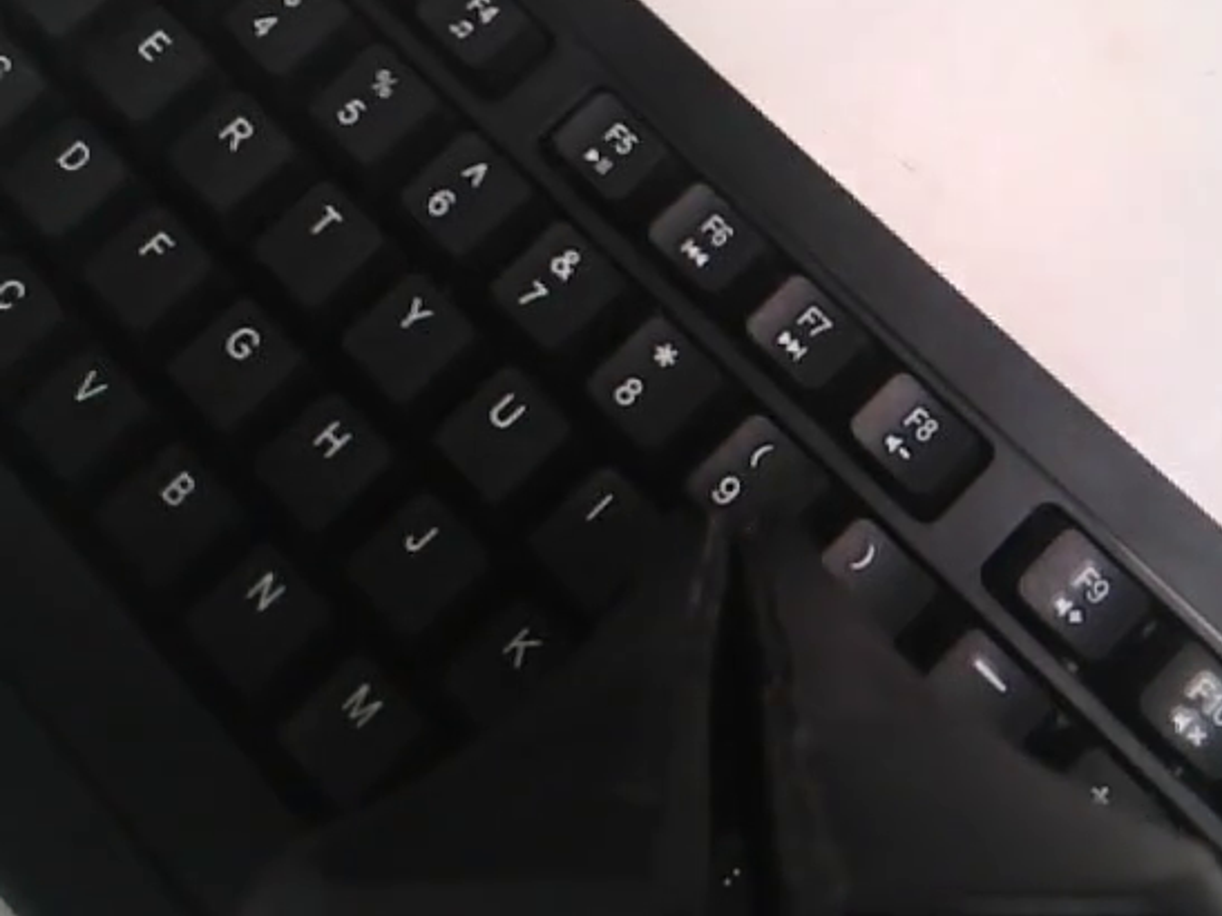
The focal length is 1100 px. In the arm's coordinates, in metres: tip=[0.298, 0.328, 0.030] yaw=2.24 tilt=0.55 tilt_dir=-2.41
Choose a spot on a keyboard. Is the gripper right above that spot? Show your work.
Keyboard: pixel (414, 282)
Spot straight below the gripper: (728, 635)
Error right in the picture: about -0.044 m
Error up in the picture: about 0.046 m
Picture right, in the arm's axes = (cos(yaw), sin(yaw)) = (cos(2.24), sin(2.24)) = (-0.620, 0.784)
Picture up, in the arm's axes = (-sin(yaw), cos(yaw)) = (-0.784, -0.620)
Move = error right * picture right + error up * picture up = -0.044 * (-0.620, 0.784) + 0.046 * (-0.784, -0.620) = (-0.009, -0.063) m
Target = tip + move = (0.298, 0.328) + (-0.009, -0.063) = (0.289, 0.265) m
Distance to move = sqrt((-0.009)^2 + (-0.063)^2) = 0.064 m
Lined up (within 0.02 m)? 0.064 >= 0.02, so no
